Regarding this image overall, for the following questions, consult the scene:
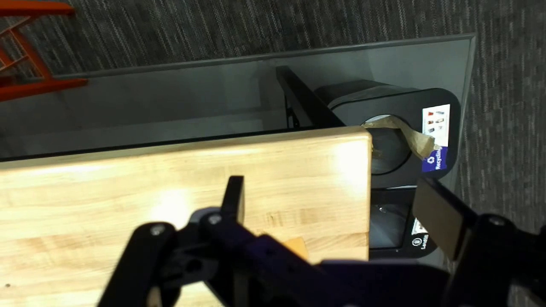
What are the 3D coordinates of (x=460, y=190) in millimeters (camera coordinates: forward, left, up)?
(1626, -974, -189)

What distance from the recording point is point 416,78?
1.390 meters

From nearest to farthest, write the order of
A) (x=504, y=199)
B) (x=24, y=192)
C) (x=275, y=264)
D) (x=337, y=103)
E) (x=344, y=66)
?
(x=275, y=264) < (x=24, y=192) < (x=337, y=103) < (x=344, y=66) < (x=504, y=199)

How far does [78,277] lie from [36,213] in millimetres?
118

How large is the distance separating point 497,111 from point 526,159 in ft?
1.082

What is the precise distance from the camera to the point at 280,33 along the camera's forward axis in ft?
4.216

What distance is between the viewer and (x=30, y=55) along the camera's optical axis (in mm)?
1170

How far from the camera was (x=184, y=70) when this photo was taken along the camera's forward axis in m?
1.302

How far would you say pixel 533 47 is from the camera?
137.5cm

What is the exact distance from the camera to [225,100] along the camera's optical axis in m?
1.355

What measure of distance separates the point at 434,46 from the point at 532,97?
1.847ft

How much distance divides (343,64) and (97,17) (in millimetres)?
1007

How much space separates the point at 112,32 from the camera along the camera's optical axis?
1247 millimetres

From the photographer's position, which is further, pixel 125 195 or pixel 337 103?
pixel 337 103

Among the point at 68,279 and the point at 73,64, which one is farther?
the point at 73,64

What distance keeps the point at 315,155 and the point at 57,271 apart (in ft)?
1.391

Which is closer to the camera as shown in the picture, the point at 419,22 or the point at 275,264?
the point at 275,264

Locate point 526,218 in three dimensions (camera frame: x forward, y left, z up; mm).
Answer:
(1709, -1379, -353)

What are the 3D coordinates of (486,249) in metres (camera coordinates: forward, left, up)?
(0.092, -0.063, -0.028)

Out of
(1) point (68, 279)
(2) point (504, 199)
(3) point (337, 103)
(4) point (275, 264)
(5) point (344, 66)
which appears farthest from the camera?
(2) point (504, 199)

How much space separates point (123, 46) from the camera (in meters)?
1.268

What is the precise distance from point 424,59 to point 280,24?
0.644 meters

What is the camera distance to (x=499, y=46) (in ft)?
4.474
